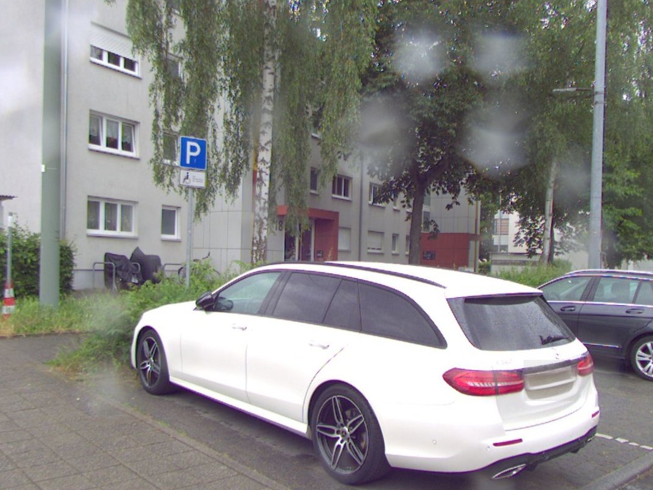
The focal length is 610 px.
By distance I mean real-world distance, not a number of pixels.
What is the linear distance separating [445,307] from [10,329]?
7.65 m

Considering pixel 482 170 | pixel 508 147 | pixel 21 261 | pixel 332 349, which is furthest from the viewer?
pixel 482 170

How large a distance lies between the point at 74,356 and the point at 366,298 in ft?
14.4

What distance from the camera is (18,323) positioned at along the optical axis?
9.38m

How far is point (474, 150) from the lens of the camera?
27.6 metres

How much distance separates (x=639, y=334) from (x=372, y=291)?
5827 millimetres

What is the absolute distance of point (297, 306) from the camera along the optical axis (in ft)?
15.7

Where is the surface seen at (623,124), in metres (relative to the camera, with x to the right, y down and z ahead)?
(9.15, -3.57, 19.37)

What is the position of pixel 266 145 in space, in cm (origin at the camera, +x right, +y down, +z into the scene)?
(-131, -203, 1310)

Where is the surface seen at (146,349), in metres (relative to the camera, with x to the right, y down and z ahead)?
(-1.96, 1.09, 6.50)

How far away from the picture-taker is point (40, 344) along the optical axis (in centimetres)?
830

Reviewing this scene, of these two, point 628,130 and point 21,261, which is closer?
point 21,261

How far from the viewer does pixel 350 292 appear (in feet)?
14.7

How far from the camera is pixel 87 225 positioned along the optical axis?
19.1 metres

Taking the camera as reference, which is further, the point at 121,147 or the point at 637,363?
the point at 121,147

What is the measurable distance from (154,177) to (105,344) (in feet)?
17.6

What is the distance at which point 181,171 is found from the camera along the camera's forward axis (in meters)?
8.42

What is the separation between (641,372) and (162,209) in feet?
55.1

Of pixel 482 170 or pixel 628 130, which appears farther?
pixel 482 170

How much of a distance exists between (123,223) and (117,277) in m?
2.99

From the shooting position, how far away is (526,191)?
37.1 m

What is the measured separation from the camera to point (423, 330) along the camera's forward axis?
403 cm

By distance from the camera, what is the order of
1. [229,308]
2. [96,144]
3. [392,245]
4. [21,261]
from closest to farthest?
[229,308] → [21,261] → [96,144] → [392,245]
